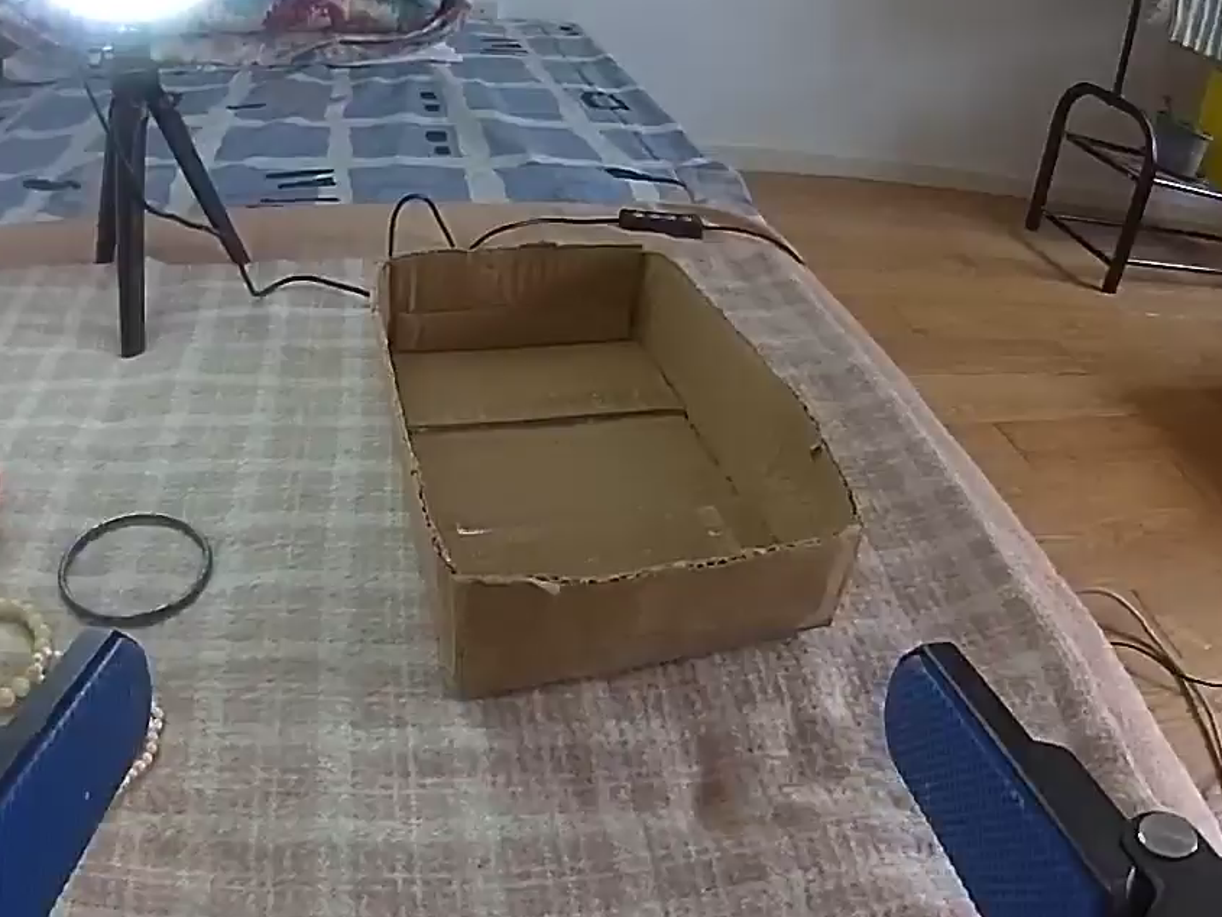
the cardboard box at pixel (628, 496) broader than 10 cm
Yes.
